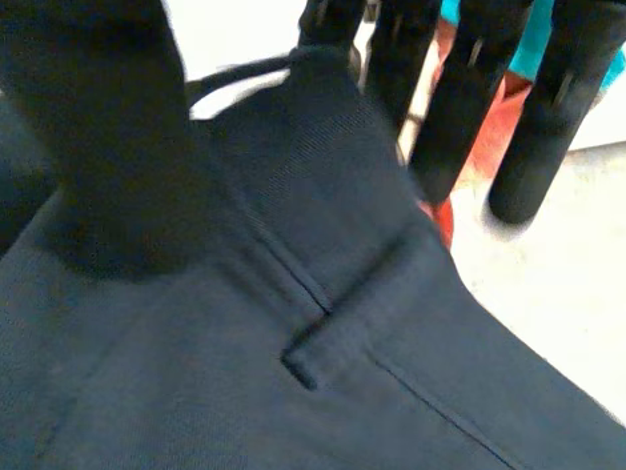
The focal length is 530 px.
Point (573,280) has a depth from the camera of 28.1 in.
The camera depth at point (568,374) is 25.3 in.
Along the optical axis, point (534,229) is offset behind point (600,360) by 6.3 in.
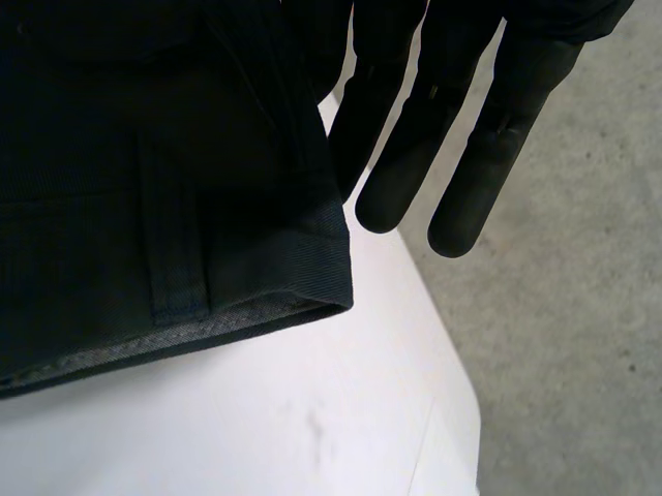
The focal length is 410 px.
Point (537,136) has a depth from the camera of 20.5 in.
The camera depth at point (567,435) is 23.2 in.
Along the optical axis, point (581,90) is offset behind point (174,381) by 11.7 in.
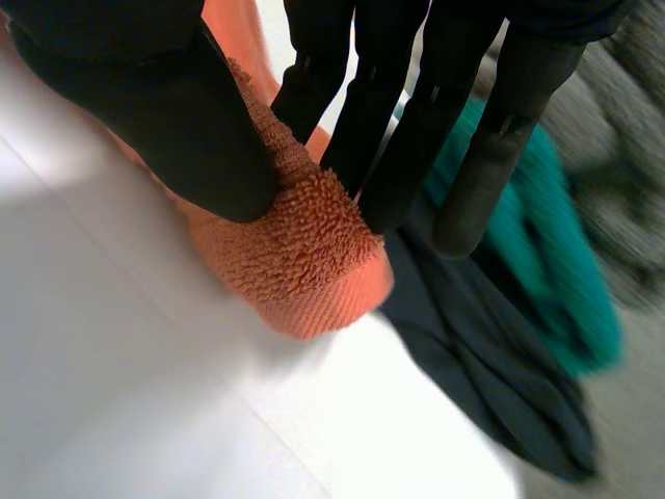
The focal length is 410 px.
Point (608,113) has a depth from the camera of 6.9 in.
The camera depth at point (109,314) is 5.4 in.
Along the optical axis, point (622,154) is offset behind point (63,447) by 2.5 in.
